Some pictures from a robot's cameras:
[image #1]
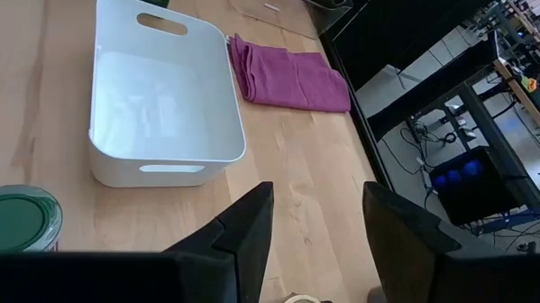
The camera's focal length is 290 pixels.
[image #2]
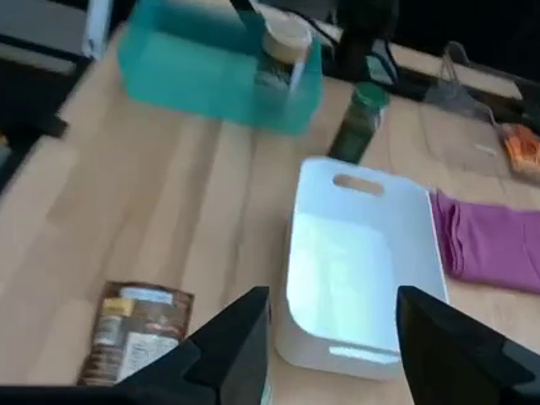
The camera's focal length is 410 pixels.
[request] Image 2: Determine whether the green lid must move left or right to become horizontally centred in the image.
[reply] Left
